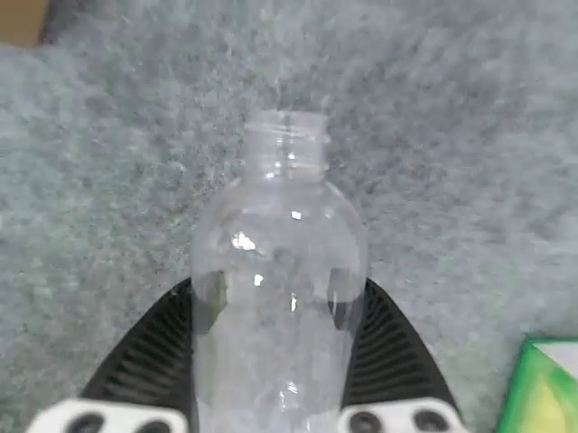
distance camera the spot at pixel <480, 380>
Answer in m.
0.229
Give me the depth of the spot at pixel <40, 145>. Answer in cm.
16.4
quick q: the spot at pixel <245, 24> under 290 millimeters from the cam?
yes
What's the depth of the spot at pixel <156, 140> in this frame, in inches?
6.7
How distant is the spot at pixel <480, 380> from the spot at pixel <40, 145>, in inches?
9.7
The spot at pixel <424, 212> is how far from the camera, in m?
0.197
